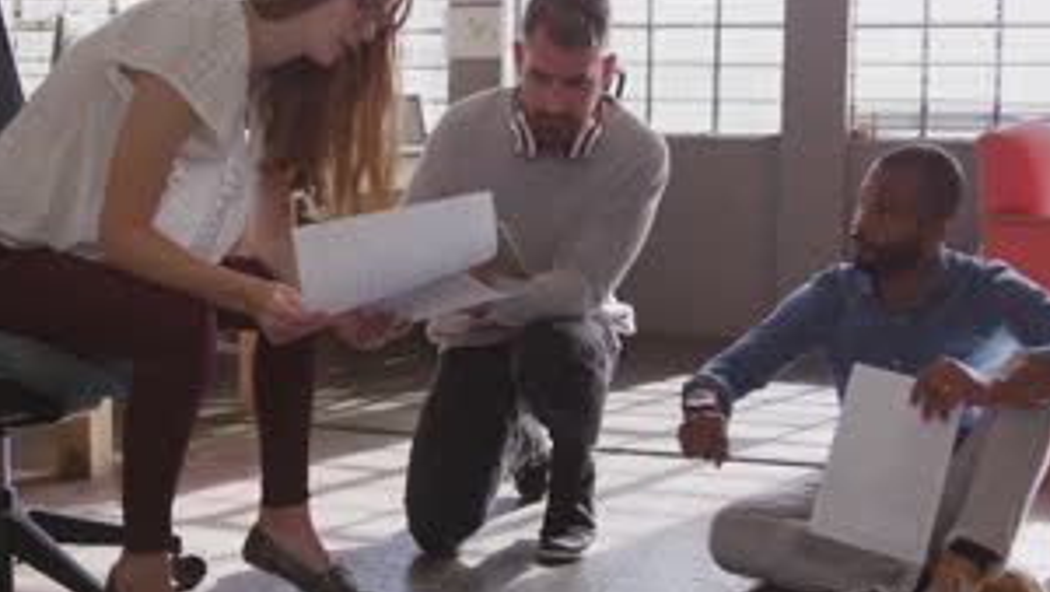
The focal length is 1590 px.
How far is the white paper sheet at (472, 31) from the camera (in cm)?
613.7
